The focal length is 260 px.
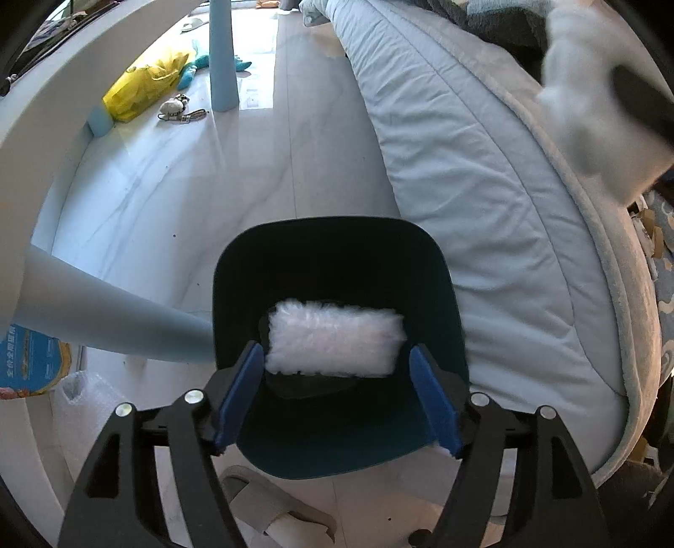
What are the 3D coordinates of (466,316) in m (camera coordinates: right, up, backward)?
(0.130, -0.036, -0.229)

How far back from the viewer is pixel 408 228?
248 mm

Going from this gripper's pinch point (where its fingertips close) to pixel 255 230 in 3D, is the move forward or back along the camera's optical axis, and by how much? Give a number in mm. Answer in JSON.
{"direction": "forward", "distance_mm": 80}

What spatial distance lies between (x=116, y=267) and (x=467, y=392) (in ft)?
2.053

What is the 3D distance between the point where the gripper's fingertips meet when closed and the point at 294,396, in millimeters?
333

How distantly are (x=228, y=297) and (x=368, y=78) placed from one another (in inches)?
18.76

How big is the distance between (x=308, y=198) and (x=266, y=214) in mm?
101

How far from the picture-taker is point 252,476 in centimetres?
35.9

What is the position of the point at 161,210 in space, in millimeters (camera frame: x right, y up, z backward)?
(-389, 155, -472)

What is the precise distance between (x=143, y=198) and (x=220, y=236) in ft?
0.802

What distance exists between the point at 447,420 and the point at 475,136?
26.0cm

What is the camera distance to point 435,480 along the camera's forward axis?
429 mm

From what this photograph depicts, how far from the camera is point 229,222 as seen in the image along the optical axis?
50.1cm

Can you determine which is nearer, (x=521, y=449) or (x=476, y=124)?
(x=521, y=449)

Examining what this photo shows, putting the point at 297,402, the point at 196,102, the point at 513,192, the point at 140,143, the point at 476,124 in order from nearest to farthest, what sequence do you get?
the point at 513,192, the point at 476,124, the point at 297,402, the point at 140,143, the point at 196,102

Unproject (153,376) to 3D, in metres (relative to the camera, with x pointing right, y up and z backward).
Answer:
(-0.344, -0.184, -0.380)

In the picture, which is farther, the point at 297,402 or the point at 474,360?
the point at 297,402

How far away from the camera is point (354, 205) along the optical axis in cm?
57.3

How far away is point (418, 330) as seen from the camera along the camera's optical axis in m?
0.298

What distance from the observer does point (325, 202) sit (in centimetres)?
56.0

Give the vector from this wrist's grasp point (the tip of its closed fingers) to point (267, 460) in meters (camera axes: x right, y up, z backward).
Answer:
(-0.055, -0.114, -0.039)

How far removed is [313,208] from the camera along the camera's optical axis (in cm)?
55.0

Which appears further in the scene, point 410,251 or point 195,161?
point 195,161

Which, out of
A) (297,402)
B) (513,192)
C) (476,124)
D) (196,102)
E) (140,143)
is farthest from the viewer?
(196,102)

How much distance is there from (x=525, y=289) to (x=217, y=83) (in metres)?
0.790

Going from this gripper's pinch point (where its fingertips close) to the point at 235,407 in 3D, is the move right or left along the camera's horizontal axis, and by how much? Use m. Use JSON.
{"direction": "left", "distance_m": 0.033}

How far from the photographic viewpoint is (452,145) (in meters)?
0.238
